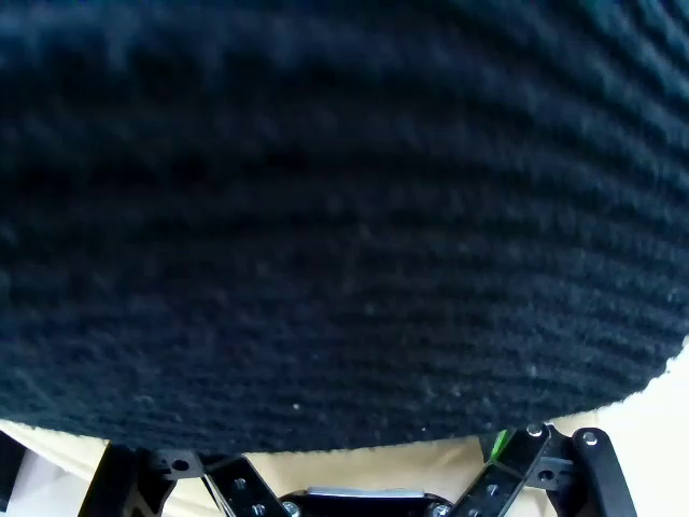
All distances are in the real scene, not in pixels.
<question>Give an estimate of the distance between the point at [419, 469] and the point at [644, 414].</question>
<answer>7.5 inches</answer>
<question>Distance from camera to the point at [661, 388]: does it exceed 6 inches?</question>
<answer>yep</answer>
<question>Check whether the point at [419, 469] lies at a greater depth than the point at [660, 405].</question>
<answer>nope</answer>
<question>The point at [652, 423] is how far from the camera?</question>
<answer>8.0 inches</answer>
<question>What is the depth value of the point at [644, 414]?</question>
<answer>8.3 inches</answer>
<question>Compute the norm of the vector from the point at [660, 405] to the point at [652, 423].</question>
<answer>0.7 inches</answer>
